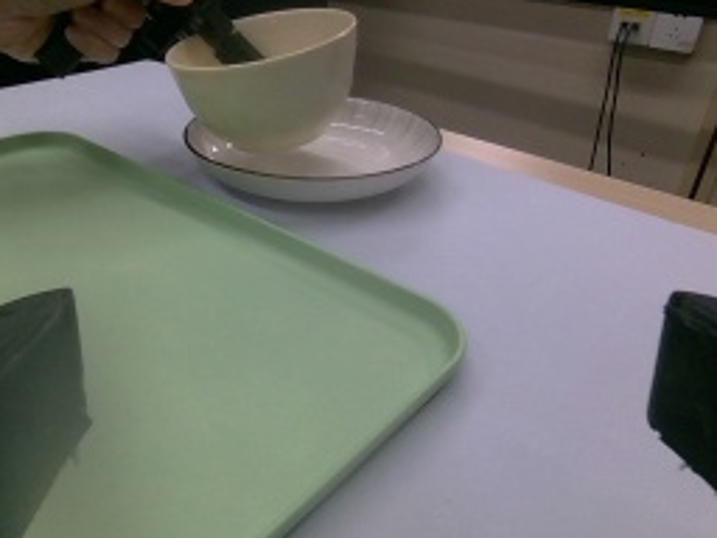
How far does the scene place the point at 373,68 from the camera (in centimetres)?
180.2

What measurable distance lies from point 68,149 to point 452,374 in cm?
34.3

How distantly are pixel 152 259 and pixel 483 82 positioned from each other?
1.450m

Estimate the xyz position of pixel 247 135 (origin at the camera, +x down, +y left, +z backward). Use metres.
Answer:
(-0.084, 0.070, -0.381)

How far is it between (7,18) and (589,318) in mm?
366

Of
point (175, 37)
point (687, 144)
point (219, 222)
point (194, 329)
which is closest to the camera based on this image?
point (194, 329)

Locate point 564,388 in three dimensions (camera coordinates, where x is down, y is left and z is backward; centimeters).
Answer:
(5.0, -8.5, -26.2)

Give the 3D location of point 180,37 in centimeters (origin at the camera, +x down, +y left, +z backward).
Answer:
(-15.3, 11.8, -39.4)

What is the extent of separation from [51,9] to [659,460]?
1.276ft

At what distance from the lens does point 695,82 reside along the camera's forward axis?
4.461 feet

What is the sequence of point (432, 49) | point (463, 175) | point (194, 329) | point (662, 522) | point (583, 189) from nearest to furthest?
point (662, 522) < point (194, 329) < point (463, 175) < point (583, 189) < point (432, 49)

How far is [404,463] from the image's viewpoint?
0.222 m

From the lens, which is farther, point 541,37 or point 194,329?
point 541,37

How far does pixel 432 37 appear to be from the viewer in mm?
1656

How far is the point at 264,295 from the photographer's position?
30.0cm

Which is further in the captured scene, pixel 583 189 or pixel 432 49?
pixel 432 49

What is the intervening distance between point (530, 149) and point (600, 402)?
1.448 metres

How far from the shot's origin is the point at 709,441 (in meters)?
0.086

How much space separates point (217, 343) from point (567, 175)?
369 millimetres

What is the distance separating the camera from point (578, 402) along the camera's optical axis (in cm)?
25.6

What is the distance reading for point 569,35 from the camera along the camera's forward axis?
1453 millimetres

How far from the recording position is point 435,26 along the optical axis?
1.637 m

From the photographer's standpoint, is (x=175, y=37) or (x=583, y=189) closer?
(x=175, y=37)
